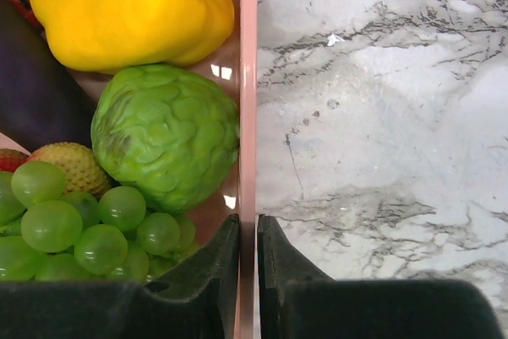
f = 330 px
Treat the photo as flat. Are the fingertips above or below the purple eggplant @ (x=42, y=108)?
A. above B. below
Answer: B.
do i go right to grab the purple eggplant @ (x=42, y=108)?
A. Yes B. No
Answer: B.
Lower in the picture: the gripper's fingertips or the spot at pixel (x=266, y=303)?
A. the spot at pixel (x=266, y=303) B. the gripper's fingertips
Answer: A.
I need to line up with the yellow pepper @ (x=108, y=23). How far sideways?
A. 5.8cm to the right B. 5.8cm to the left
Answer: B.
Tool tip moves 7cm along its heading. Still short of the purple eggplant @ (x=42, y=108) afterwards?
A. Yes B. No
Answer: B.
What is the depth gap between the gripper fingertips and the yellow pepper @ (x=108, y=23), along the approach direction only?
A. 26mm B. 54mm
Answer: B.
